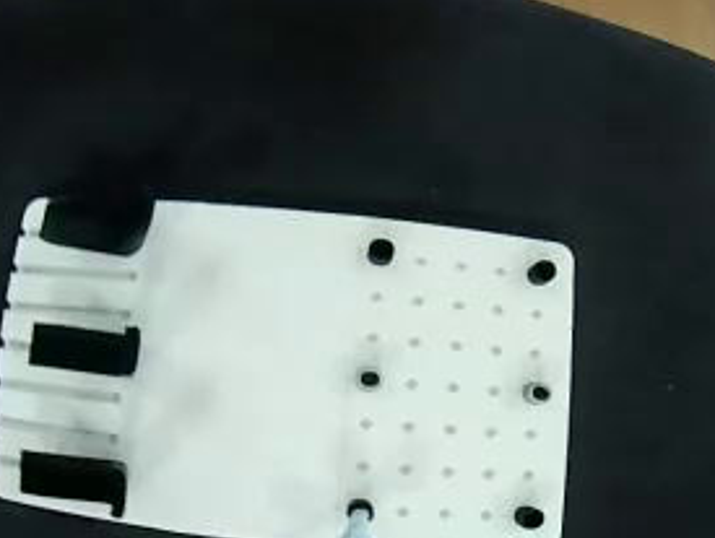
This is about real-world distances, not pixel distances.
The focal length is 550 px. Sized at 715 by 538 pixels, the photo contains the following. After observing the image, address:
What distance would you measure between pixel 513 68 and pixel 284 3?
147 millimetres

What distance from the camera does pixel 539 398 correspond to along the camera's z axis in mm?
245

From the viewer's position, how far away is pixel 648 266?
0.917ft

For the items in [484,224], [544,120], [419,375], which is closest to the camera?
[419,375]

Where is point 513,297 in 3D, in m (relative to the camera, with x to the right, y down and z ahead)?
(0.076, 0.013, 0.263)

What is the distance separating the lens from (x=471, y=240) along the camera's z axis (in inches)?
10.65

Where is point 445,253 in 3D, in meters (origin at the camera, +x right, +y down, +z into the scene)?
(0.043, -0.008, 0.268)

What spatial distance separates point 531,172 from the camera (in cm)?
29.1

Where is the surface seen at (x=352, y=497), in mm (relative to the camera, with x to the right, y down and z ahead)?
(-4, 103, 234)

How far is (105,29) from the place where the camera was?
0.31 m

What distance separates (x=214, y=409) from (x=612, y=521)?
20.8 centimetres

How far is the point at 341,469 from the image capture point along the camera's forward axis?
0.24m

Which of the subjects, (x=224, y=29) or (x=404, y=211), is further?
(x=224, y=29)

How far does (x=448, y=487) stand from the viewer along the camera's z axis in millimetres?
237

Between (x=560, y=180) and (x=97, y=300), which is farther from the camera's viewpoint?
(x=560, y=180)

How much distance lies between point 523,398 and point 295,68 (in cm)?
22.1

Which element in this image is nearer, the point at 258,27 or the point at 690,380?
the point at 690,380

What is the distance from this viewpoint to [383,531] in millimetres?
230

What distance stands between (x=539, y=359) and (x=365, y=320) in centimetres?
8.7

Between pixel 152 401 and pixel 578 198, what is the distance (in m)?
0.24

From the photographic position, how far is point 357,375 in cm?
24.9

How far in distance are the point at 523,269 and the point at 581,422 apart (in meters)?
0.08

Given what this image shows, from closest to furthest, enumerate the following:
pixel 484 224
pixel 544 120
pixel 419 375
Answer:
pixel 419 375
pixel 484 224
pixel 544 120
